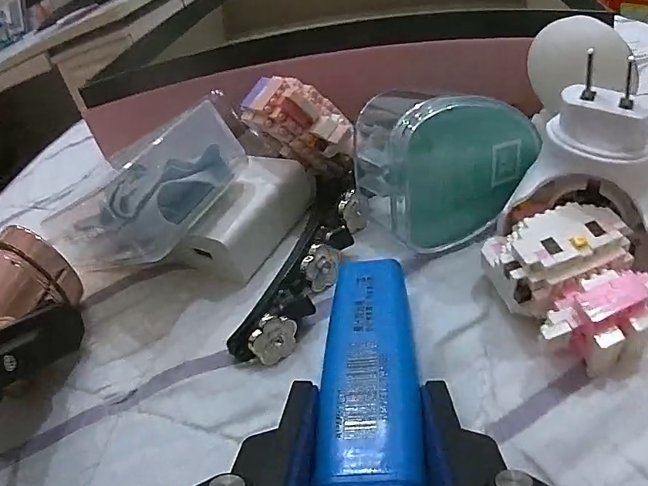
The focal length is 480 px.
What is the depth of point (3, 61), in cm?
102.6
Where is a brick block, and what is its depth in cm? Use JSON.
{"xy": [290, 113], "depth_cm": 17.1}
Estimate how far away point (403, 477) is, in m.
0.088
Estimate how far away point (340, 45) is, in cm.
19.5
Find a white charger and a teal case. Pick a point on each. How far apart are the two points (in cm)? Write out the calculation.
White charger: pixel (251, 221), depth ≈ 16.9 cm
Teal case: pixel (444, 167), depth ≈ 15.1 cm
Offset in the image plane ≈ 6.9 cm
Depth offset = 16.9 − 15.1 = 1.8 cm
Distance = √(offset in the image plane² + depth offset²) = √(6.9² + 1.8²) = 7.1 cm
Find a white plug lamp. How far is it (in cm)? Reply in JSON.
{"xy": [591, 113], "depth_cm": 12.2}
